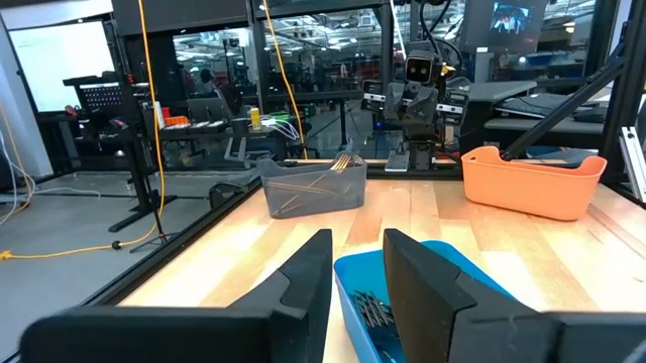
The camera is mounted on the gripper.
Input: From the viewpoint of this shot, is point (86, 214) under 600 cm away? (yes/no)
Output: Yes.
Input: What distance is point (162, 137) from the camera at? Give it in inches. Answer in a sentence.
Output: Point (162, 137) is at a depth of 87.2 in.
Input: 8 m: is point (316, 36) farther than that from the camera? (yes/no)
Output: No.
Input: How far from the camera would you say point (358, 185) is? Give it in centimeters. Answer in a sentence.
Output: From the viewpoint of this photo, point (358, 185) is 61.0 cm away.
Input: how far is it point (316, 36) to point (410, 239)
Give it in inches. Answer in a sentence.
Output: A string stretched from point (316, 36) to point (410, 239) would measure 145.7 in.
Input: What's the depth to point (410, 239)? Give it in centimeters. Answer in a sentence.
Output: The z-distance from the camera to point (410, 239) is 9.5 cm.
